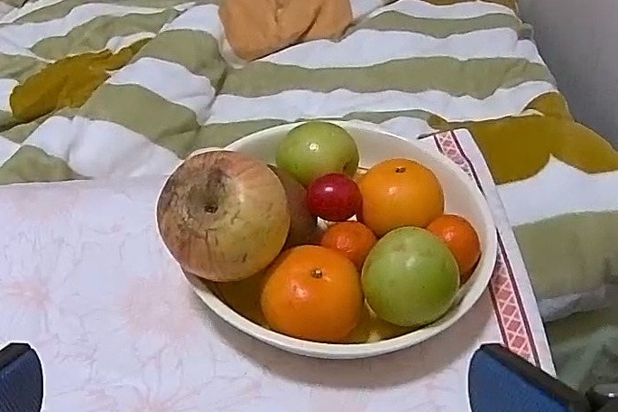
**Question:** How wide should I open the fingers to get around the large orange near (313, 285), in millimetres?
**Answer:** 55 millimetres.

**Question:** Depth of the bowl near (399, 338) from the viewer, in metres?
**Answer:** 0.351 metres.

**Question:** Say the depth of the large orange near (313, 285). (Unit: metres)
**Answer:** 0.358 metres.

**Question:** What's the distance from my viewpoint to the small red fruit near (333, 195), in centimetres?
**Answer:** 40.9 centimetres.

